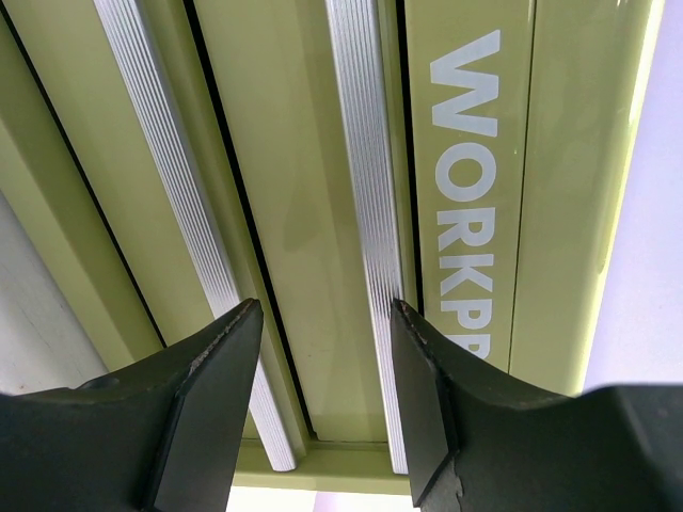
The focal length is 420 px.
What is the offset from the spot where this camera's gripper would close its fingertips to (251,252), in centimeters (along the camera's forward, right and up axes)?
(1.2, -2.9, 2.0)

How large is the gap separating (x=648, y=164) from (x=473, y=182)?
393 millimetres

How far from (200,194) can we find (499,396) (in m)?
0.110

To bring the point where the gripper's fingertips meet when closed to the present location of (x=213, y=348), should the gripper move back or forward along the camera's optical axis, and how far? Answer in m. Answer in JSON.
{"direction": "back", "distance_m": 0.052}

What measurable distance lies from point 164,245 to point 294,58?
3.54 inches

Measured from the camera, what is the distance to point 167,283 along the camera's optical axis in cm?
17.7

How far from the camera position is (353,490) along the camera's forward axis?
21.1cm

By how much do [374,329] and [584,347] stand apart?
7.5cm

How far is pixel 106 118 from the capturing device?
5.51 inches

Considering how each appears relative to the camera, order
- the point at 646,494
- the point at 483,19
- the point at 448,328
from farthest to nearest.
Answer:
the point at 448,328
the point at 483,19
the point at 646,494

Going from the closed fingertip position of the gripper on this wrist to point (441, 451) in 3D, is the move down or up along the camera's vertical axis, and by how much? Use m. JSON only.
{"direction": "down", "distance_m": 0.018}

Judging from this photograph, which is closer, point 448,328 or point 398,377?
point 398,377

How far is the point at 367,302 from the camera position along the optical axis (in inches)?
6.42

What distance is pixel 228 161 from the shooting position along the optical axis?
0.471 ft

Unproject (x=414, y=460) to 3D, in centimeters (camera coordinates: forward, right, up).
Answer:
(10.2, 1.8, -4.8)

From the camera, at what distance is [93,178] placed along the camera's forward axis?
0.510ft

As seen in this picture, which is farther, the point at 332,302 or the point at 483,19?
the point at 332,302

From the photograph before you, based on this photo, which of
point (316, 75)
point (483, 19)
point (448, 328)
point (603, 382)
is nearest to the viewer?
point (483, 19)

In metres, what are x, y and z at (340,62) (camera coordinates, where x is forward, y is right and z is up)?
(0.108, 0.000, 0.052)

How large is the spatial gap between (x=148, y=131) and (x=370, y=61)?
7.0cm

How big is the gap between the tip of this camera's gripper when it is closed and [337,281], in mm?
16

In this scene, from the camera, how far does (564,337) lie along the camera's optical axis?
0.143 m

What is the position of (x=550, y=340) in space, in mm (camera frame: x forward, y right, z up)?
(145, 73, -27)

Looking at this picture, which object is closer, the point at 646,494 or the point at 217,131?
the point at 646,494

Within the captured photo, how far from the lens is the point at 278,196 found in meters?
0.146

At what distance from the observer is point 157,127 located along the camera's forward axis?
0.411 feet
